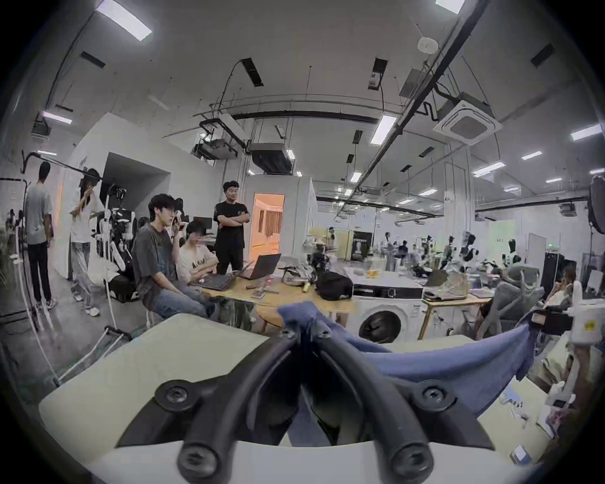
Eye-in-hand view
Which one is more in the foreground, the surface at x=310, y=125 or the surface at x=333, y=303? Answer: surface at x=333, y=303
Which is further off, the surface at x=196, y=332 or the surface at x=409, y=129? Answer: surface at x=409, y=129
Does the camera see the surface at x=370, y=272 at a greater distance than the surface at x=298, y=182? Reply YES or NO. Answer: NO.
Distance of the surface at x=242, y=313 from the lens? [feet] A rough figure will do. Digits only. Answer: 5
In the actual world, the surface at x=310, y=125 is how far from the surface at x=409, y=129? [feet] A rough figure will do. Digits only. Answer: 12
